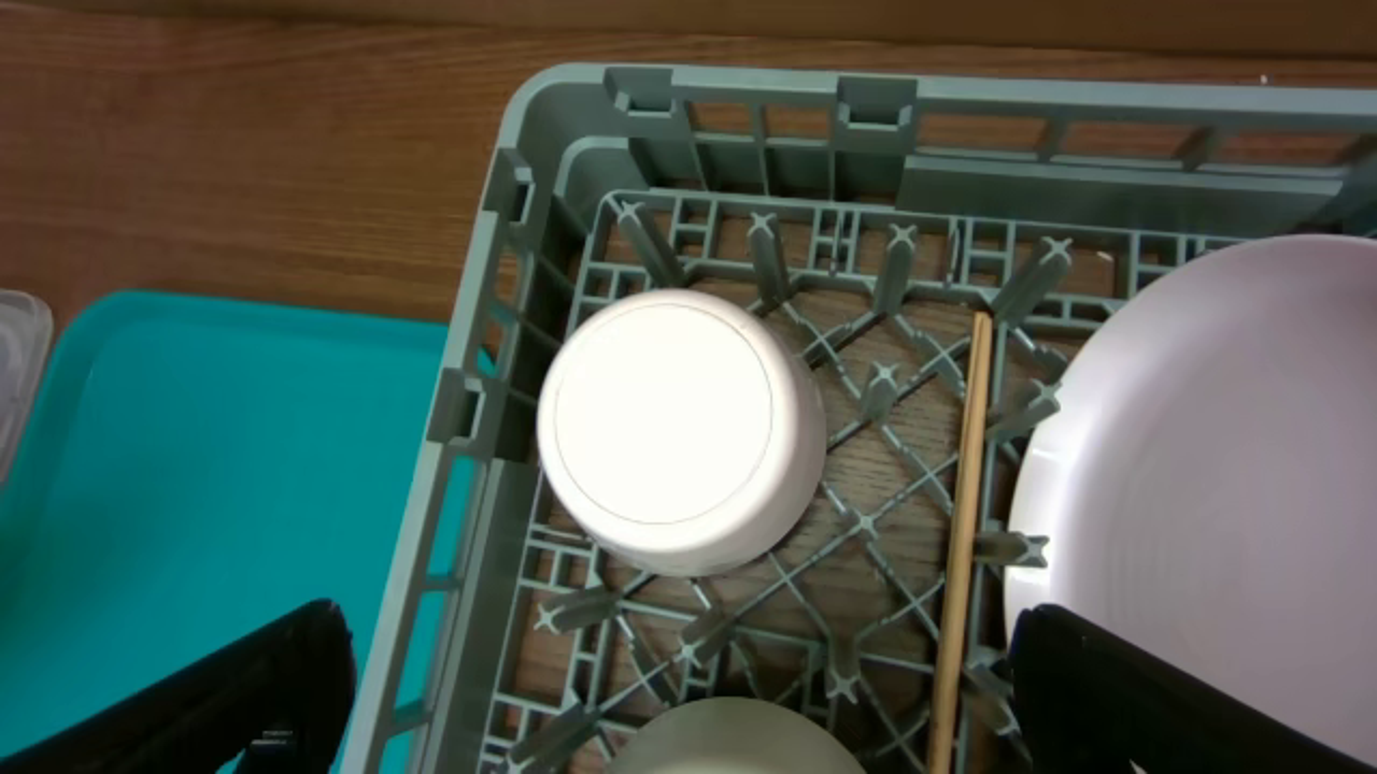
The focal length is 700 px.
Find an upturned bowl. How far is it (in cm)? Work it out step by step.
Pixel: (680, 431)
Endpoints: (577, 330), (783, 535)
Size in pixels = sqrt((783 - 577)^2 + (535 - 330)^2) = 291 px
Real size: about 11.1 cm
Distance = focal length * real size / size in pixels = 700 * 11.1 / 291 = 26.7 cm
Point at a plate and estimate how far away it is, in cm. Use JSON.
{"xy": [1205, 450], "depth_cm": 21.7}
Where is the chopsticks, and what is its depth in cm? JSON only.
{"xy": [960, 536], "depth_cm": 28.4}
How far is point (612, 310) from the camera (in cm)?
26.8
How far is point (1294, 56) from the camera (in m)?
0.334
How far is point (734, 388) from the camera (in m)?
0.250
